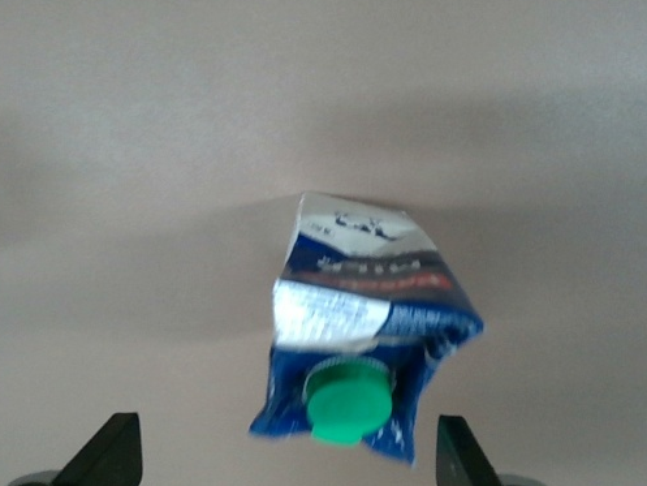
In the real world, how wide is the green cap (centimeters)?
The green cap: about 2.8 cm.
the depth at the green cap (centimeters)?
Looks like 16.4 cm.
